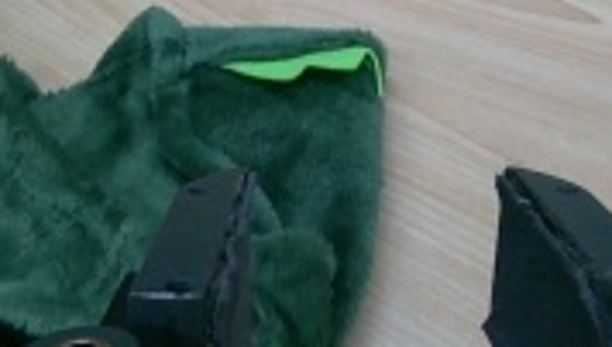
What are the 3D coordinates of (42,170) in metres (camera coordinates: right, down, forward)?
(-0.071, -0.001, 0.202)

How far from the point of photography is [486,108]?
0.713 feet

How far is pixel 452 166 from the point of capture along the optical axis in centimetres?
20.7

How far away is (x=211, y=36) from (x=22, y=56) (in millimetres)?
74

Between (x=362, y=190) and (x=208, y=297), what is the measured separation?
11.7 cm

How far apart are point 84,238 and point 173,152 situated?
3.2cm

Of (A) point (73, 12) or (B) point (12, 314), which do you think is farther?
(A) point (73, 12)

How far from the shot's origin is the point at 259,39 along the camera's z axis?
0.219m

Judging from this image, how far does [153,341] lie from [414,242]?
128mm

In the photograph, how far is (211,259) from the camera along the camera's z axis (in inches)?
3.15

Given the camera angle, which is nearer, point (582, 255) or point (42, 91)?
point (582, 255)

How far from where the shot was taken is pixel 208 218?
8.9cm

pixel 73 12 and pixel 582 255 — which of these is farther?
pixel 73 12

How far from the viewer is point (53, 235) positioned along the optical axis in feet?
0.629

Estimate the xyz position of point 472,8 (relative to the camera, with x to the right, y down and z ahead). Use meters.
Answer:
(0.054, -0.054, 0.243)

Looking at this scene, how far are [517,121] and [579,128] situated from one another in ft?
0.056

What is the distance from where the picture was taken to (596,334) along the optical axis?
0.230 feet

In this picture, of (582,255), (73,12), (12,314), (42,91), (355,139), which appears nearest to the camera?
(582,255)

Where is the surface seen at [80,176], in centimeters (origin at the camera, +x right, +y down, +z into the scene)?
(-6.0, 0.1, 20.1)

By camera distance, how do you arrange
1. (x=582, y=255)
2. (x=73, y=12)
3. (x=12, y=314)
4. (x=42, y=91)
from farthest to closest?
(x=73, y=12) → (x=42, y=91) → (x=12, y=314) → (x=582, y=255)

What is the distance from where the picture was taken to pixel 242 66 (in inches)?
8.19

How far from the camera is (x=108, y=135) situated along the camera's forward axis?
22.0 cm

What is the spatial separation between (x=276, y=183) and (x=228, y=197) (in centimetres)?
9.9
